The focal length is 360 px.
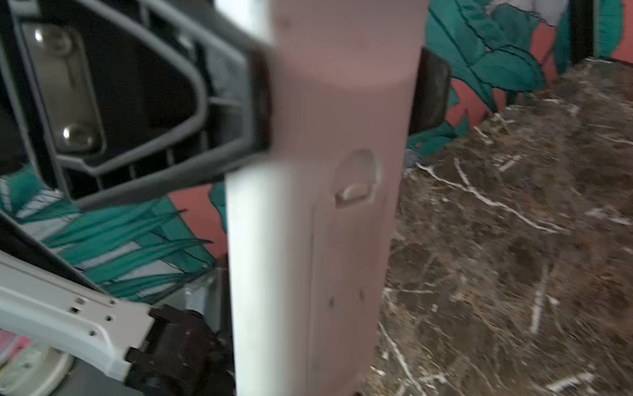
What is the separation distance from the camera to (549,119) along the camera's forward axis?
1.847 ft

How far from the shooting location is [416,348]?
38.8cm

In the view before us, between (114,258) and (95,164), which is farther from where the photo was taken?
(114,258)

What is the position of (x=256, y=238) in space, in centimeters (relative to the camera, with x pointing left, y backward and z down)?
(1.3, -8.2, 0.9)

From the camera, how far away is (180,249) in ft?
2.37

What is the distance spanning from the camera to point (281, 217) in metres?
0.08

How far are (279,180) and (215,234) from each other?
2.222 feet

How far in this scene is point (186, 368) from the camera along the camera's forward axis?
38.2 centimetres

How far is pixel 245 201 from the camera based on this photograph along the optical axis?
8.0 centimetres

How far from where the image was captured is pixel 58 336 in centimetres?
35.9

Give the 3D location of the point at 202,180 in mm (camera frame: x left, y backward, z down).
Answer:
(25, -86, -3)

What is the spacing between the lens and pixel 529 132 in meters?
0.56

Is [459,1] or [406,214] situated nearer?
[406,214]

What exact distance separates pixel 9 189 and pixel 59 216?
72 mm

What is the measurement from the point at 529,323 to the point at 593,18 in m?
0.57

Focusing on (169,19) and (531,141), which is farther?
(531,141)

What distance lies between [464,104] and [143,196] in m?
0.70

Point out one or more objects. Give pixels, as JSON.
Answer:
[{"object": "back cover", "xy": [342, 271]}]
